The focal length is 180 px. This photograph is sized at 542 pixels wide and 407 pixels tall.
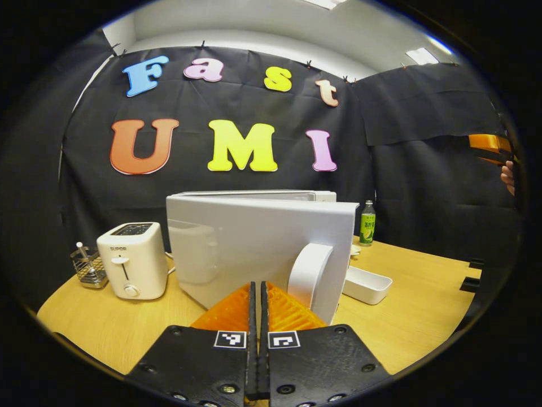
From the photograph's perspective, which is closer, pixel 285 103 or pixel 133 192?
pixel 133 192

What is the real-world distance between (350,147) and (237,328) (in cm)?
127.7

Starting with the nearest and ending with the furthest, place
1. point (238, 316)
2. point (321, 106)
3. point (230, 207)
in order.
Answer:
point (238, 316) < point (230, 207) < point (321, 106)

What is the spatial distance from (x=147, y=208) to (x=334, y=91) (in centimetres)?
148.4

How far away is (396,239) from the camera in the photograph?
965 millimetres

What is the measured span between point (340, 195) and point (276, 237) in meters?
1.002

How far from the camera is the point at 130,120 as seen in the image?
1.849 feet

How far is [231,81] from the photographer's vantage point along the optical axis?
0.786 meters

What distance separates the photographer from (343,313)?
0.268m

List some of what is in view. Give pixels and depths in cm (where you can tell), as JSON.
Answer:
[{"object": "white rounded toaster", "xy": [132, 260], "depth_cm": 25.8}, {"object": "small green bottle", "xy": [367, 223], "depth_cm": 65.8}, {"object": "light wooden bench", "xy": [411, 294]}, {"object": "curved white handle", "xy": [307, 271], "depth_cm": 11.8}, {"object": "small wire basket", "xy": [88, 268]}, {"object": "white rectangular plastic tray", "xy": [366, 284]}]

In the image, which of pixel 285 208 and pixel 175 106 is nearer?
pixel 285 208

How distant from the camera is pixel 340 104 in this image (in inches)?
42.58

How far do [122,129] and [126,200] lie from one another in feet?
1.254

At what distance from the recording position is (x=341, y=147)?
3.502 feet

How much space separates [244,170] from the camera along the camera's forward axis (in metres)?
0.843

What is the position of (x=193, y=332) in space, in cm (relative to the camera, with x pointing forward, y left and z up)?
(6.0, 3.7, -7.1)

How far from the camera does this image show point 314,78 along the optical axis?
1002 millimetres

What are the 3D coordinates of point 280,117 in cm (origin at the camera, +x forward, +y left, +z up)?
(92.2, -5.8, 55.7)
